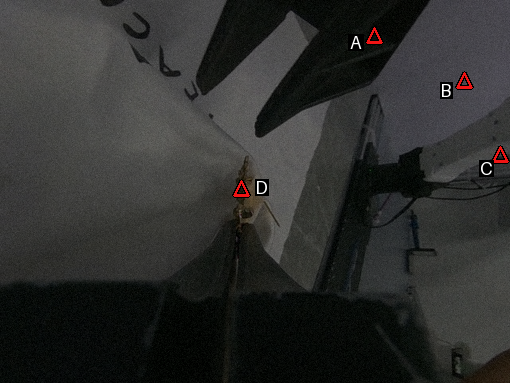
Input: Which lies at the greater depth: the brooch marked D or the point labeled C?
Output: point labeled C
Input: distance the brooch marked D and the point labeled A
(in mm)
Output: 98
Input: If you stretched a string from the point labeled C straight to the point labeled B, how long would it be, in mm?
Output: 396
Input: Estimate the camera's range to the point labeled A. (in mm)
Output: 150
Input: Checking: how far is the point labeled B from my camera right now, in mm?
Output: 734
